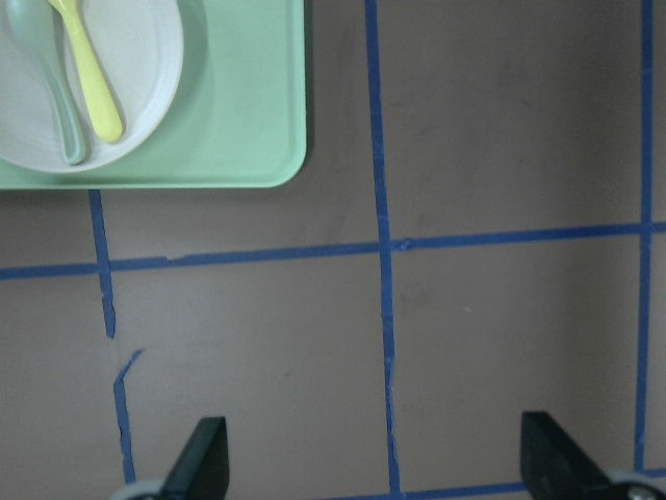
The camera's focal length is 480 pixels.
Along the tool's pointing axis, how far past the tip is the plate at x=135, y=35? Round it. -> 10 inches.
How much higher or lower than the tool line is the plate at x=135, y=35, as seen by the wrist camera? Round it. -> 8 inches up.
From the wrist camera view, is the plate at x=135, y=35 on the gripper's left side? -> Yes.
